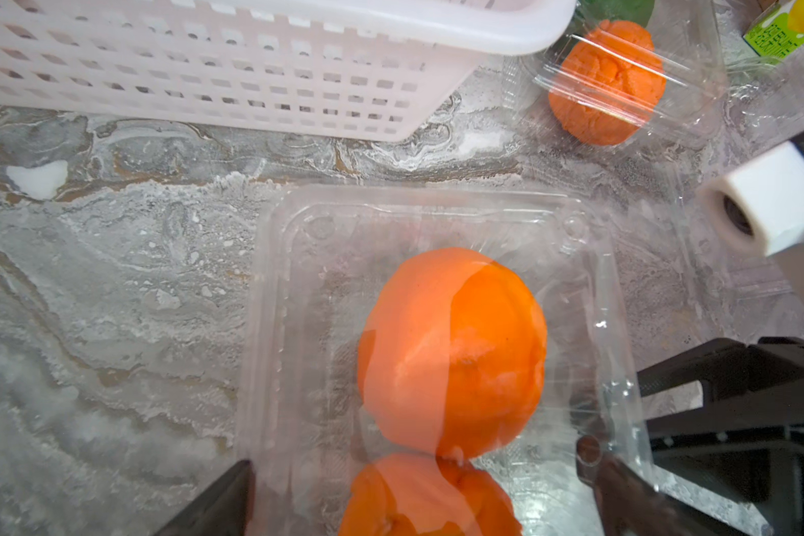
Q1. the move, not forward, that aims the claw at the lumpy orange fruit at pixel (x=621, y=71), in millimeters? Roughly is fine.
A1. right: 113; up: 99

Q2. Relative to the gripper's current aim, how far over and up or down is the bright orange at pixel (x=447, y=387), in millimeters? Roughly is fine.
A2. right: 6; up: 8

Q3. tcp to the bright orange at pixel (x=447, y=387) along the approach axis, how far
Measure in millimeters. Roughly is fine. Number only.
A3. 23

